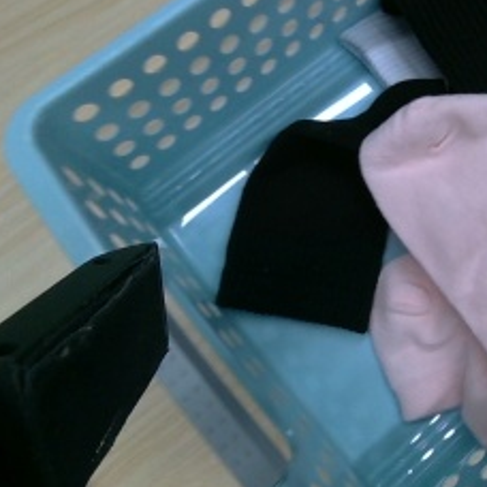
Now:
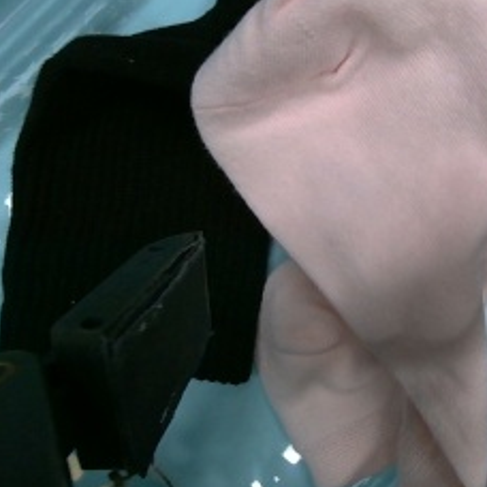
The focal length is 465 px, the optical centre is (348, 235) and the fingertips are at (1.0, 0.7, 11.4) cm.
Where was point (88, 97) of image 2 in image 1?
[297, 151]
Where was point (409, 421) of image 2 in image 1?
[474, 357]
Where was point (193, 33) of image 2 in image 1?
[356, 122]
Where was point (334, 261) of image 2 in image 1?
[432, 248]
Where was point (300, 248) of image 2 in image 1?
[411, 240]
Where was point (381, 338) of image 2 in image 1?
[460, 295]
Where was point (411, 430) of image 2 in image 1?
[475, 362]
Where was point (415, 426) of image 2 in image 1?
[479, 358]
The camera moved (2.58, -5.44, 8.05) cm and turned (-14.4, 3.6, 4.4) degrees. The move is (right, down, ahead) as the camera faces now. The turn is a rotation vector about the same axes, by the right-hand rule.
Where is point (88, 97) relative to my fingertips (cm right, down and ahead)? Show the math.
Same point in image 1: (297, 151)
Lens distortion: small
Corrected for the turn = (297, 151) rotated by (14.4, -3.6, -4.4) degrees = (250, 26)
Parallax in x = 250 - 88 = 162 px
Pixels from centre = 250 - 348 = -98 px
Depth = (focal length · move right - pixels from centre · move ahead) / parallax = (465 · 2.58 - (-98) · 8.05) / 162 = (1199.7 - (-788.9)) / 162 = 1988.6 / 162 = 12.3 cm
Right of the camera = (x - centre x) · depth / focal length = (88 - 348) · 12.3 / 465 = -6.9 cm
Down from the camera = (y - centre y) · depth / focal length = (97 - 235) · 12.3 / 465 = -3.7 cm
From the fingertips = (right, down, depth) - fingertips = (-6.9, -3.7, 12.3) - (1.0, 0.7, 11.4) = (-7.9, -4.4, 0.9) cm
Between the fingers? no
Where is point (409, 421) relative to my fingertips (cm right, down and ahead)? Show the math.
Same point in image 1: (474, 357)
Lens distortion: small
Corrected for the turn = (474, 357) rotated by (14.4, -3.6, -4.4) degrees = (444, 228)
Parallax in y = 228 - 421 = -193 px
Pixels from centre = 228 - 235 = -7 px
Depth = (focal length · move down - pixels from centre · move ahead) / parallax = (465 · (-5.44) - (-7) · 8.05) / (-193) = (-2529.6 - (-56.35)) / (-193) = -2473.25 / (-193) = 12.8 cm
Right of the camera = (x - centre x) · depth / focal length = (409 - 348) · 12.8 / 465 = 1.7 cm
Down from the camera = (y - centre y) · depth / focal length = (421 - 235) · 12.8 / 465 = 5.1 cm
From the fingertips = (right, down, depth) - fingertips = (1.7, 5.1, 12.8) - (1.0, 0.7, 11.4) = (0.7, 4.4, 1.4) cm
Between the fingers? no
